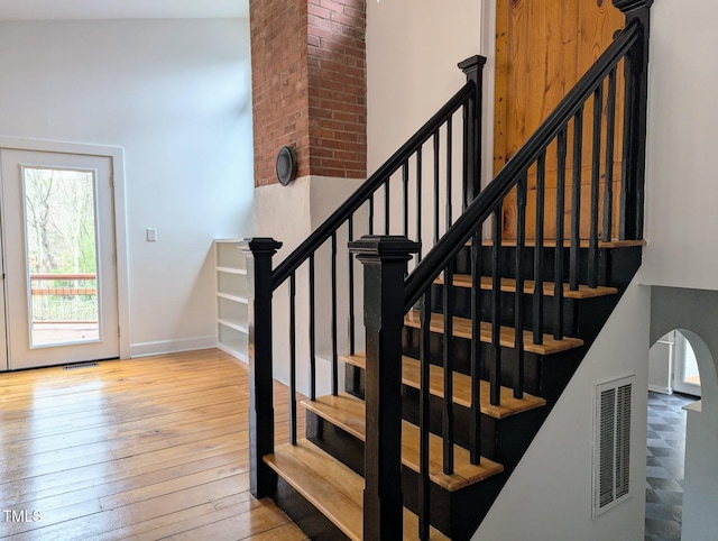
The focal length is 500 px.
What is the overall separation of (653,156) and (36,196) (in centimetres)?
466

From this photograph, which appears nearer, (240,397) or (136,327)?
(240,397)

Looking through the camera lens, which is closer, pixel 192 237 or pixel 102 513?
pixel 102 513

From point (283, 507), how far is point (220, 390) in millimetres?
1812

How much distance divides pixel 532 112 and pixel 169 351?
13.2 ft

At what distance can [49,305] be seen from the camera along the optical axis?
4465 millimetres

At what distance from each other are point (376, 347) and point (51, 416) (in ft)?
9.08

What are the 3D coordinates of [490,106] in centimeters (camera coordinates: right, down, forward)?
(77, -95, 288)

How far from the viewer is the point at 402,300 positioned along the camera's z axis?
142 centimetres

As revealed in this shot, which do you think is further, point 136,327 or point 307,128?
point 136,327

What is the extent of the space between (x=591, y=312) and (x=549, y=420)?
0.45 m

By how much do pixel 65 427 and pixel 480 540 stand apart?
2.55 meters

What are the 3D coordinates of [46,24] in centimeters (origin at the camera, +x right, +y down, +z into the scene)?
(-265, -209, 420)

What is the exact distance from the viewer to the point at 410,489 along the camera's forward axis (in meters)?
1.76

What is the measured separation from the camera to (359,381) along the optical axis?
242 centimetres

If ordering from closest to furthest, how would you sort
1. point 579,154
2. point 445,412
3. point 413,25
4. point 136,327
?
point 445,412, point 579,154, point 413,25, point 136,327

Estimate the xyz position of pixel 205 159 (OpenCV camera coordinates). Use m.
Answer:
(-1.59, -1.14, 5.13)

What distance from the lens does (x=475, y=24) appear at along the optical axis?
288 cm

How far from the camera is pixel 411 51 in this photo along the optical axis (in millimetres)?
3328

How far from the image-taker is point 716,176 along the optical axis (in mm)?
1893

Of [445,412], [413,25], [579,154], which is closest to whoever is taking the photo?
[445,412]

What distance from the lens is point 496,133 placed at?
289cm

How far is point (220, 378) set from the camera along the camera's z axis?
13.3ft
